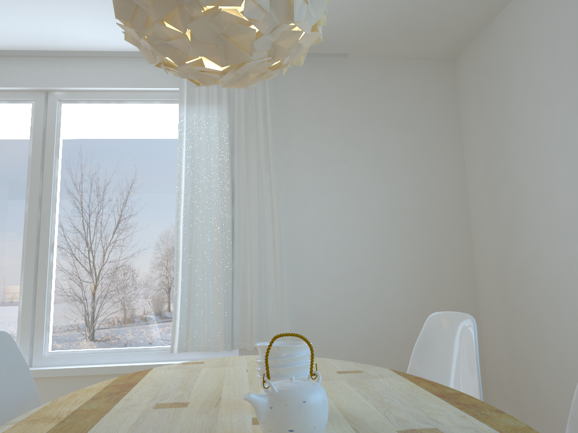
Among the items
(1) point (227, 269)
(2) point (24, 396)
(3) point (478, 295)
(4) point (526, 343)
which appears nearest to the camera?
(2) point (24, 396)

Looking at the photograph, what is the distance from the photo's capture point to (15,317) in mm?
3514

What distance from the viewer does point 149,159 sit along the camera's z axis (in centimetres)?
373

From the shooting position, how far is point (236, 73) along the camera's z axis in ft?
4.52

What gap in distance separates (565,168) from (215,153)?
85.2 inches

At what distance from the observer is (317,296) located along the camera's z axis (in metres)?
3.63

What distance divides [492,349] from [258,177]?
1972mm

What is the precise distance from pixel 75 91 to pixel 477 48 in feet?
9.52

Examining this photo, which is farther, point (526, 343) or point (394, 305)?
point (394, 305)

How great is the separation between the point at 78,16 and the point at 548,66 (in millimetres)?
2777

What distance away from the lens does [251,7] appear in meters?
1.20

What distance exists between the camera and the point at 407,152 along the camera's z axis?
383cm

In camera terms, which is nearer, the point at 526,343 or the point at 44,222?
the point at 526,343

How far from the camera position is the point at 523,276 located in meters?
3.12

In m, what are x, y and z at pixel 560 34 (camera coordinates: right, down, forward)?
(1.42, -0.95, 2.66)

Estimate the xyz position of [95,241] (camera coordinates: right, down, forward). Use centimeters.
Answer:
(-135, 17, 363)

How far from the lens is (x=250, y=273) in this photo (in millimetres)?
3526

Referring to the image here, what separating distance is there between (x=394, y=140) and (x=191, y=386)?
2.65 meters

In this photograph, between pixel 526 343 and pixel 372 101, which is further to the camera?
pixel 372 101

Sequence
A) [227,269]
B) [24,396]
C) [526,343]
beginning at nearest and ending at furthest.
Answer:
[24,396], [526,343], [227,269]

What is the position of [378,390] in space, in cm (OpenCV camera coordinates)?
(26, 50, 153)

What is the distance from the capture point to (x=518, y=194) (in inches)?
124

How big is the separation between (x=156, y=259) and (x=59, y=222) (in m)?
0.73
